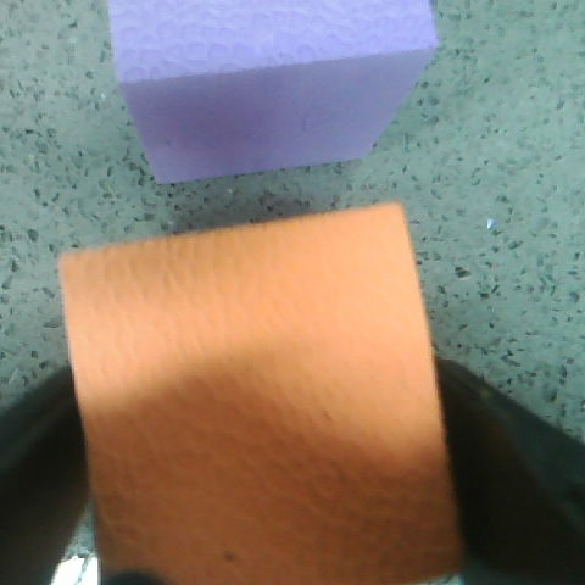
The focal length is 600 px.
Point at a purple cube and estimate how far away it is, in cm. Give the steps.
Location: (238, 85)
Edges: (123, 91), (408, 91)
Apparent size = 408 - 123 = 285 px
True size ≈ 5.9 cm
Depth = focal length * true size / apparent size = 600 * 5.9 / 285 = 12.4 cm
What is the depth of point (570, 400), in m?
0.158
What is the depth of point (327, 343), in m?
0.097
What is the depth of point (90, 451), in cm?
9.1
